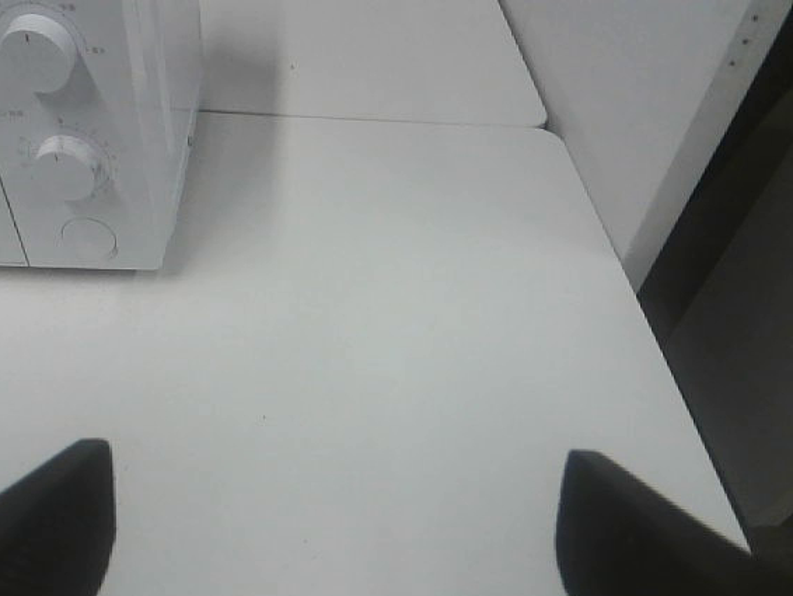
(1) You're trying to reach the round button located at (38, 48). Move left or right?
Solution: left
(2) Left/right offset of the microwave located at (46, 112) with respect to the end effector (m)? No need to be exact.
Solution: left by 0.17 meters
(3) In the gripper's frame, where vertically is the microwave compared with the gripper's line of pointing (m)? No need to be exact.
Solution: up by 0.03 meters
(4) Measured only along the gripper's pointing direction, how far away from the fingertips is the microwave (m)? No need to be exact.
Solution: 0.33 meters
